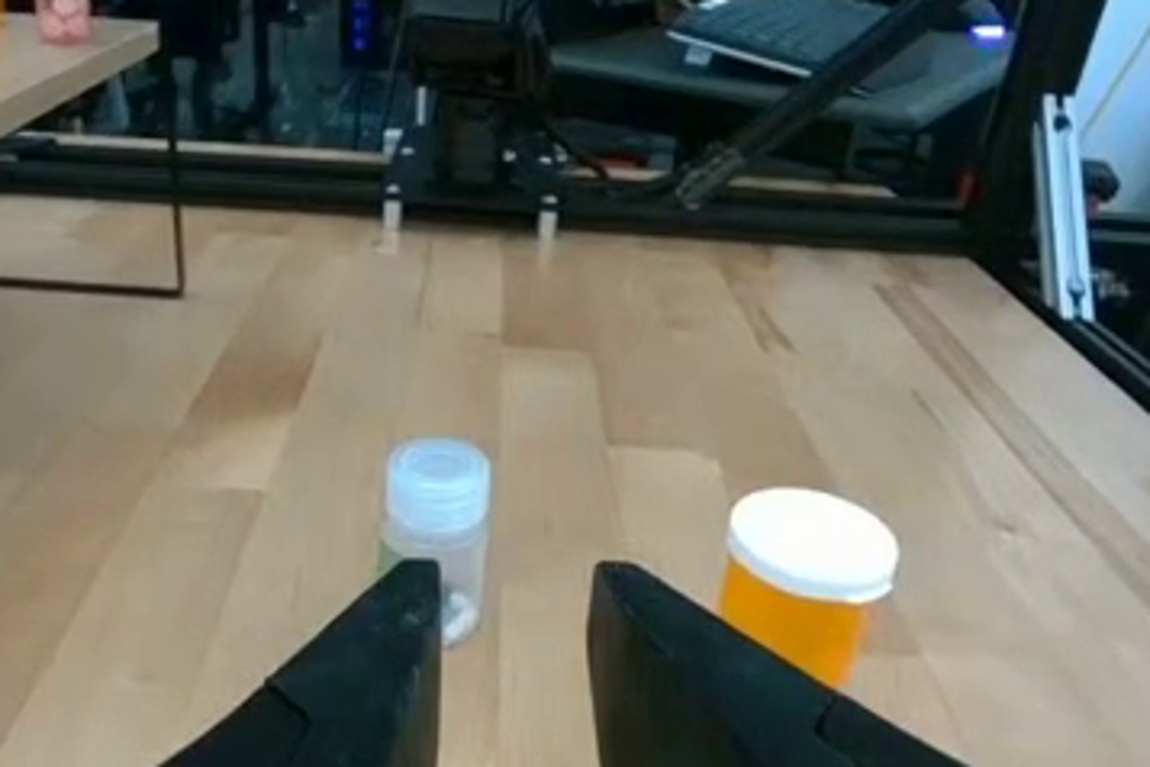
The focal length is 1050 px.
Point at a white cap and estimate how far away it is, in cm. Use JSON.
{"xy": [813, 539], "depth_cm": 28.3}
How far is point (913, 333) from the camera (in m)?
0.569
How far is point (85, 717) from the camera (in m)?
0.298
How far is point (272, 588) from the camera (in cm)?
35.3
